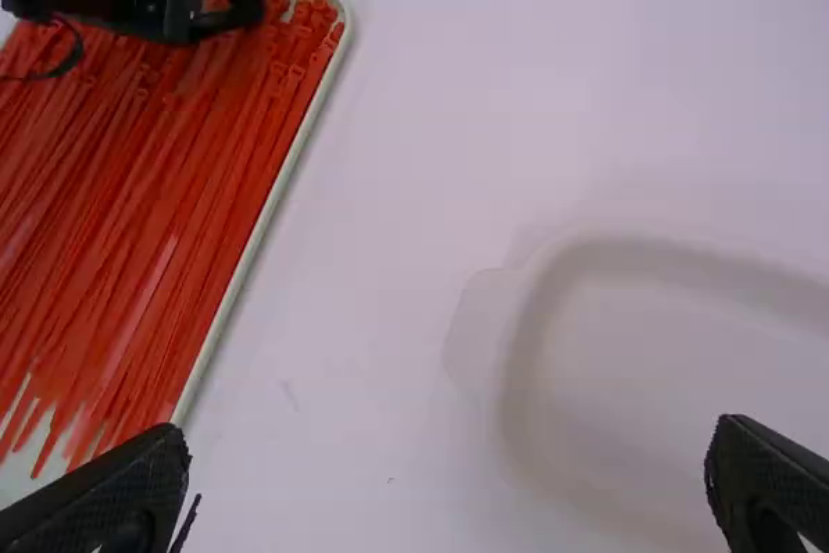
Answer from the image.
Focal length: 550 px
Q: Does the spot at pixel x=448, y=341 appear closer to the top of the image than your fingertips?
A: Yes.
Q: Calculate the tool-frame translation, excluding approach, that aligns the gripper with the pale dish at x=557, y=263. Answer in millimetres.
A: It's 54 mm right and 51 mm down.
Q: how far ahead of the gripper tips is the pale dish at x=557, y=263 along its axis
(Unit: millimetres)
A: 171 mm.
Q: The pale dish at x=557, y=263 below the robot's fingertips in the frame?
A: No.
